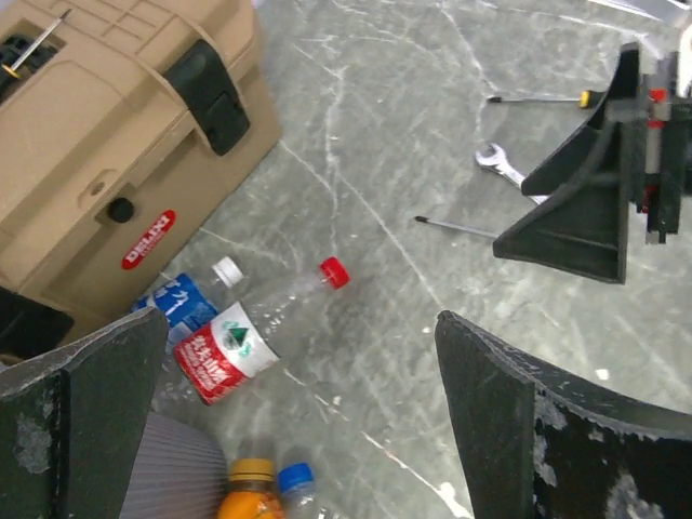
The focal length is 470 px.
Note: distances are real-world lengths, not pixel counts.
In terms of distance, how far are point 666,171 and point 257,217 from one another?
403 millimetres

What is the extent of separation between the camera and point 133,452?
120mm

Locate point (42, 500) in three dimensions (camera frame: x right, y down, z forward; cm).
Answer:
(-5.5, 4.3, 8.0)

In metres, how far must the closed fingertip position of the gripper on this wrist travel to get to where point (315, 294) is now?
0.32

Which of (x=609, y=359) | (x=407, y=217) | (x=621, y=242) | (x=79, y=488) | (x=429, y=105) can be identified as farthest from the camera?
(x=429, y=105)

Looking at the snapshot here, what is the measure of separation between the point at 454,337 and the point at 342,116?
19.97 inches

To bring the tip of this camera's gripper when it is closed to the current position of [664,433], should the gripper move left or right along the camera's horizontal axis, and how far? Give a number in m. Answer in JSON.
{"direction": "right", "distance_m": 0.051}

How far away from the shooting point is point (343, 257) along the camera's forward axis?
0.52 metres

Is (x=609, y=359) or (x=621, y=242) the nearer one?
(x=621, y=242)

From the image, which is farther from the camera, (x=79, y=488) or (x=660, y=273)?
(x=660, y=273)

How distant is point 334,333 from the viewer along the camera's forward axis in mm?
482

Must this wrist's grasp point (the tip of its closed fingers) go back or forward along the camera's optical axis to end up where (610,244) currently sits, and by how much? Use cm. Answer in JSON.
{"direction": "forward", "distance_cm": 12.4}

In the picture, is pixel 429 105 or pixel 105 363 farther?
pixel 429 105

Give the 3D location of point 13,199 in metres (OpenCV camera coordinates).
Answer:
(-0.256, -0.046, 0.342)

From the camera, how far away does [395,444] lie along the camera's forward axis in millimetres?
431

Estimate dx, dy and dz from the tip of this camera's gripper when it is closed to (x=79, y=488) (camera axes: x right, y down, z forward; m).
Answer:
(-0.040, 0.029, -0.056)

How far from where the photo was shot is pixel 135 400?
121mm

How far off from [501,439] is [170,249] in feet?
1.59

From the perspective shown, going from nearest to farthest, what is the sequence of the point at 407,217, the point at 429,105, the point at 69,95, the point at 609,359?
the point at 69,95 < the point at 609,359 < the point at 407,217 < the point at 429,105

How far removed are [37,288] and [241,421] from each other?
0.22 metres

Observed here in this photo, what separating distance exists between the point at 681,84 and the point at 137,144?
0.37 meters

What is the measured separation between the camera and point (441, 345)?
0.14 meters

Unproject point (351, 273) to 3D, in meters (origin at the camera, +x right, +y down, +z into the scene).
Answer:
(0.006, 0.015, 0.507)

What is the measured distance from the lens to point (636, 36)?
0.58 m

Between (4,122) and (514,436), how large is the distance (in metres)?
0.44

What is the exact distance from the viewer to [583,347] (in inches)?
17.48

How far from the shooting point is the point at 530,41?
599mm
